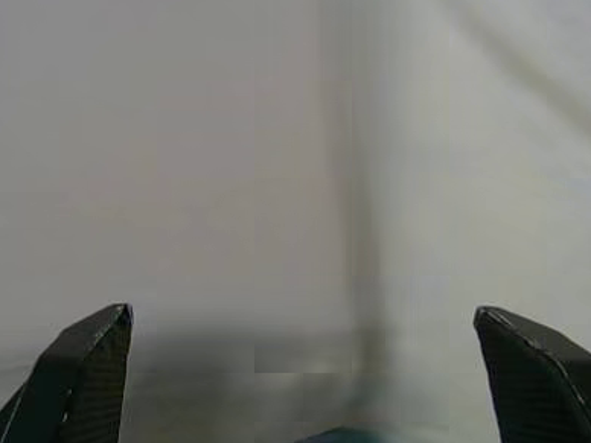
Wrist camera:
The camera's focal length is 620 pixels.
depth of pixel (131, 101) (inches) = 13.6
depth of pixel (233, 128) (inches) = 13.1
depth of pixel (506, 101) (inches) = 11.8
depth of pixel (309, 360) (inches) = 10.9
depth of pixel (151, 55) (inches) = 14.2
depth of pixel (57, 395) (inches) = 3.0
